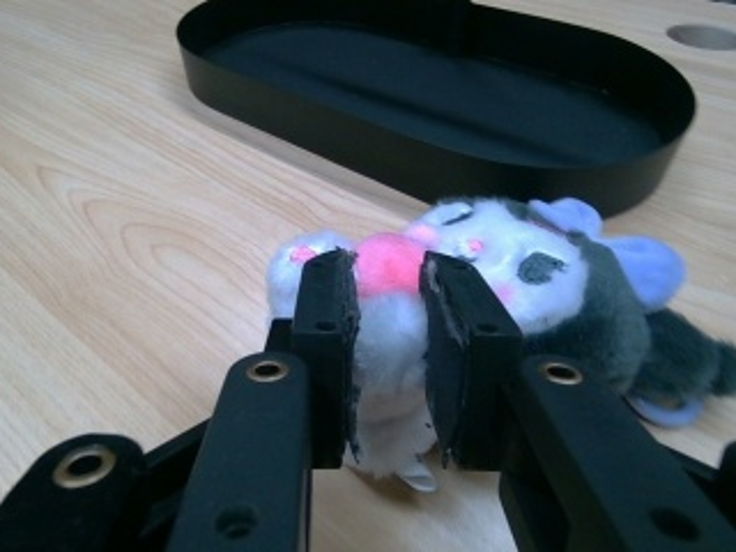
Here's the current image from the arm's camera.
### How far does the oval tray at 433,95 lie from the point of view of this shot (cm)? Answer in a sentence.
The distance from the camera to the oval tray at 433,95 is 29 cm.

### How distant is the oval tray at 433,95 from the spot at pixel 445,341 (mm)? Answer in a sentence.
The segment joining the spot at pixel 445,341 and the oval tray at 433,95 has a length of 241 mm.

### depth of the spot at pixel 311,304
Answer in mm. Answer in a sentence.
The camera sees the spot at pixel 311,304 at a depth of 84 mm.

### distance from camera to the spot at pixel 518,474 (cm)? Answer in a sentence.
The spot at pixel 518,474 lies at roughly 7 cm from the camera.

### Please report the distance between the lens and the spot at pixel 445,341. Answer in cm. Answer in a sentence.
The spot at pixel 445,341 appears at a camera distance of 9 cm.

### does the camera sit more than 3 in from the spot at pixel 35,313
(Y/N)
Y

